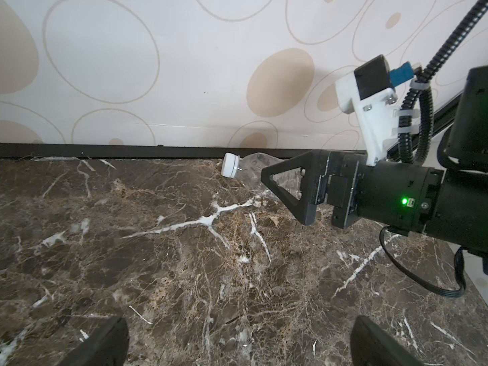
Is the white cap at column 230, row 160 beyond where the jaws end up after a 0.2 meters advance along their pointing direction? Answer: yes
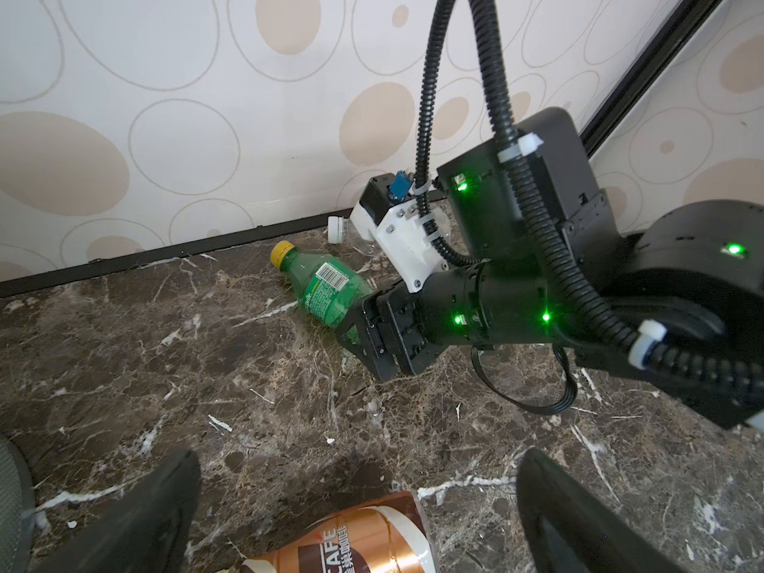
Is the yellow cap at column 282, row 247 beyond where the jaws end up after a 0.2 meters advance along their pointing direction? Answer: yes
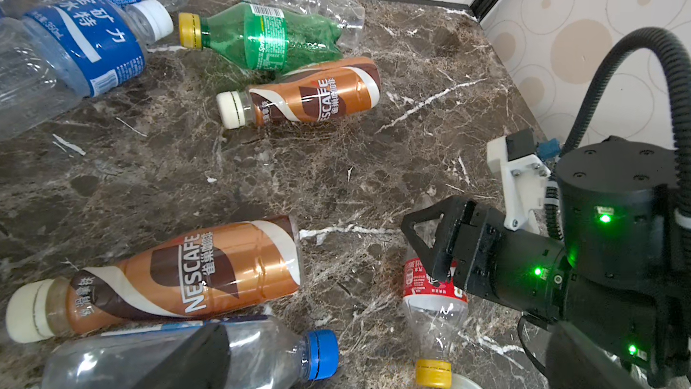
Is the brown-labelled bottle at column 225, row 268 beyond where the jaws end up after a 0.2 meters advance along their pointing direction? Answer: no
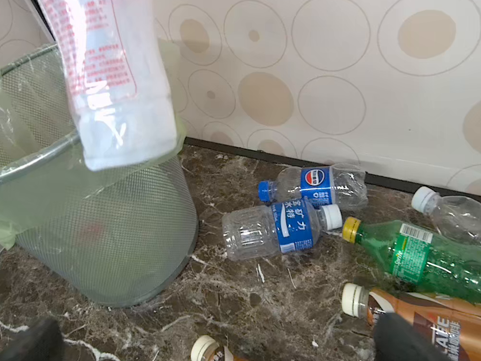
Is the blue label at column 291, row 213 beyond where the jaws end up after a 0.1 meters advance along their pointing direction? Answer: yes
